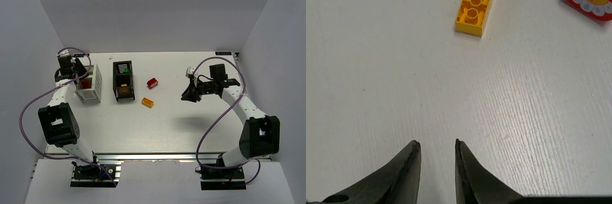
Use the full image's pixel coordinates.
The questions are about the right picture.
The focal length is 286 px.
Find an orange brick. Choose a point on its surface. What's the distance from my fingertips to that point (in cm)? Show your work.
Where the fingertips would meet: at (437, 147), depth ≈ 14.9 cm
Orange brick: at (475, 4), depth ≈ 33.3 cm
Ahead = object depth − fingertip depth = 33.3 − 14.9 = 18.4 cm
Right of the fingertips ≈ 3.7 cm
Down from the fingertips ≈ -14.7 cm
Distance = √(ahead² + right² + down²) = √(18.4² + 3.7² + (-14.7)²) = 23.8 cm
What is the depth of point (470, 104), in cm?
31.9
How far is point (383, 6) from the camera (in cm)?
35.8
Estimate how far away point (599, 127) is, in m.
0.30
